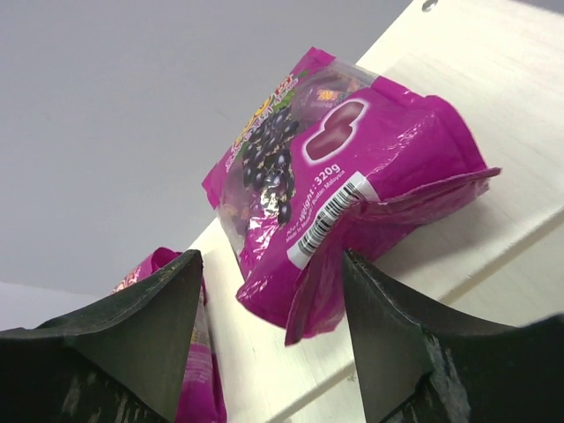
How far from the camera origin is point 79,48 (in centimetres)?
38.9

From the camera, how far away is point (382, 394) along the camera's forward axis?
91 millimetres

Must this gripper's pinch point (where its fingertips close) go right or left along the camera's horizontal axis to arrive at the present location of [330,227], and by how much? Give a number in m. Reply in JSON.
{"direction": "right", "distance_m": 0.026}

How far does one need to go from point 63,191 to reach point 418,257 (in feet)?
1.904

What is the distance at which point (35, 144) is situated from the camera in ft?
1.587

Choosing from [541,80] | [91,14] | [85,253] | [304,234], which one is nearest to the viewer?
[304,234]

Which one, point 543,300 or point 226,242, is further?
point 543,300

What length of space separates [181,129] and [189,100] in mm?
53

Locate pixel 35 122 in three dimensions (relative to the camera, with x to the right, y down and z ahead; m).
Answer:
(-0.333, -0.122, 0.457)

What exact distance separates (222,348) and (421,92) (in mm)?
244

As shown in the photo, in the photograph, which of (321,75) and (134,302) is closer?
(134,302)

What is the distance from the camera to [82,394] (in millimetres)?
63

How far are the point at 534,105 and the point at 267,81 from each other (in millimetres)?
342

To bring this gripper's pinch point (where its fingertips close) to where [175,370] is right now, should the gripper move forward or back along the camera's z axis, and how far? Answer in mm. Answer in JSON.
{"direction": "back", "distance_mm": 35}

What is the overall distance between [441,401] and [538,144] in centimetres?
16.0

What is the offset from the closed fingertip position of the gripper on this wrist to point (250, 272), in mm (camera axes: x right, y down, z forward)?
(-11, 10, 23)

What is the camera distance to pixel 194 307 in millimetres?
138

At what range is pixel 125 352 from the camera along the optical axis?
0.079 metres

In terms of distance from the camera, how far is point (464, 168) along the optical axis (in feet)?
0.457

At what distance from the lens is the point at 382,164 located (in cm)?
13.6

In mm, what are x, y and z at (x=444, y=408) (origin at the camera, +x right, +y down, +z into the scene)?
(29, 35, 61)

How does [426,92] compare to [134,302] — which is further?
[426,92]

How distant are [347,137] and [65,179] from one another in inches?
21.35

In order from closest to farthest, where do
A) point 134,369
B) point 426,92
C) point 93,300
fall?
point 134,369
point 426,92
point 93,300

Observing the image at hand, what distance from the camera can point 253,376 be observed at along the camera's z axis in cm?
24.6

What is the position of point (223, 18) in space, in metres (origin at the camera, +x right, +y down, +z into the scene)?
(-0.069, -0.220, 0.386)

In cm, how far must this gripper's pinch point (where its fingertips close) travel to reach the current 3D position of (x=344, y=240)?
3.4
